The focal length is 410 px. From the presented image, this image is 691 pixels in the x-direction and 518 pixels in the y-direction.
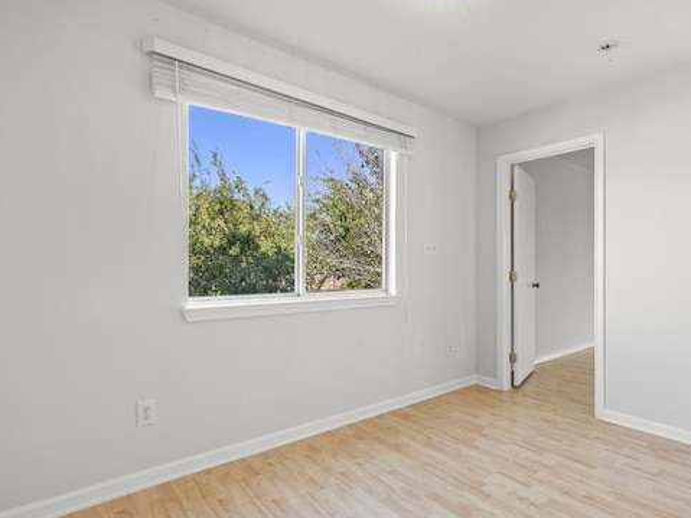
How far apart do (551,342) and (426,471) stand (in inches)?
127

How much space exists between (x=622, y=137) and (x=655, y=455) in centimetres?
205

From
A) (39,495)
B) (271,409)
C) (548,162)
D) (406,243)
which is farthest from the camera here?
(548,162)

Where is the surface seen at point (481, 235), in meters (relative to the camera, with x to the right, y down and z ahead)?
(1.27, -0.21, 3.69)

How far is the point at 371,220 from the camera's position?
3161mm

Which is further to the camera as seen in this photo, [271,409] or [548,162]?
[548,162]

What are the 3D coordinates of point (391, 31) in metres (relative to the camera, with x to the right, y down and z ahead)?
(0.26, -1.25, 2.28)

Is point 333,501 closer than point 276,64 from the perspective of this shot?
Yes

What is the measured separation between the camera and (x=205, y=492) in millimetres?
1993

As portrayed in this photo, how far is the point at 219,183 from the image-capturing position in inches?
96.5

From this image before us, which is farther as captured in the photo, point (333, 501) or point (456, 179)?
point (456, 179)

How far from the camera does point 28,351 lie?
1.82 m

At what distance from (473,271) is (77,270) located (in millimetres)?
3002

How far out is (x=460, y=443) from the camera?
2.44m

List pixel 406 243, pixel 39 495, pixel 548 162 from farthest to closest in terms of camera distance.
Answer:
pixel 548 162, pixel 406 243, pixel 39 495

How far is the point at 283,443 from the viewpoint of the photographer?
250 centimetres

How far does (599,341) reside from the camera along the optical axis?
9.11 ft

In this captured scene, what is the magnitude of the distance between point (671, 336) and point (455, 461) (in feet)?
5.32

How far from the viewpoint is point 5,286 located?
1.79 meters

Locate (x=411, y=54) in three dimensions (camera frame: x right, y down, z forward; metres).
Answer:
(0.42, -1.25, 2.52)

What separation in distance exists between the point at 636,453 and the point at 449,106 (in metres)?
2.75

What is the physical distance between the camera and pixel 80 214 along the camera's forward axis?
1939mm

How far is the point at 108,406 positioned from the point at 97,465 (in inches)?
10.6
